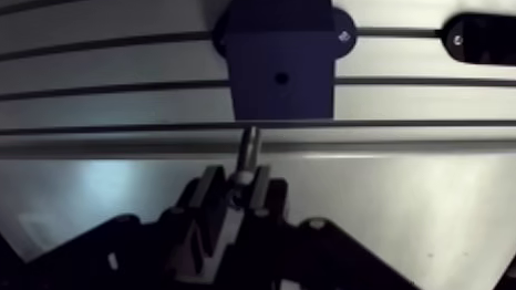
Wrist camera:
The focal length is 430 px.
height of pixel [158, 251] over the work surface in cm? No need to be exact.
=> 26cm.
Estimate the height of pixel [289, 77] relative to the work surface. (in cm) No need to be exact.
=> 7cm.
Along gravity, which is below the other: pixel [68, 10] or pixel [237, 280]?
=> Pixel [68, 10].
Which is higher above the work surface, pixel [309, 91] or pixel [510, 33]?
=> Pixel [309, 91].
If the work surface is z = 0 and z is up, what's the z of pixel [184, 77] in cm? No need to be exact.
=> 0cm.
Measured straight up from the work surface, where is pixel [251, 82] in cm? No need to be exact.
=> 7cm.
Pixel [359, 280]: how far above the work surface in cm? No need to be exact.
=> 26cm.
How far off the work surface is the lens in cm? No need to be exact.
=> 32cm.
